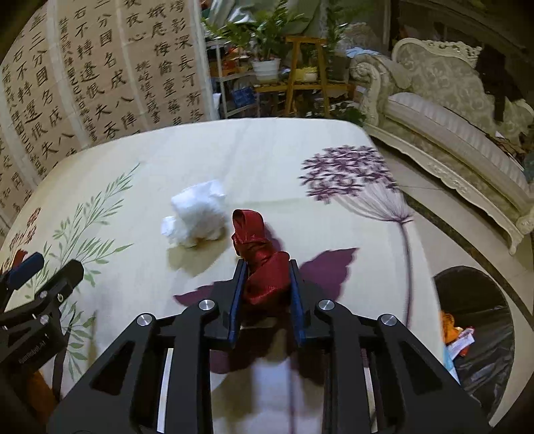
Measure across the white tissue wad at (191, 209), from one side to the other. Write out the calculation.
Real span ≈ 4.0 cm
Edges: (185, 188), (201, 240)
Span in the image = √((201 - 185)² + (240 - 188)²) = 54 px
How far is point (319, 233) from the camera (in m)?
0.156
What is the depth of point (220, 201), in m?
0.159
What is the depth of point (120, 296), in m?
0.125
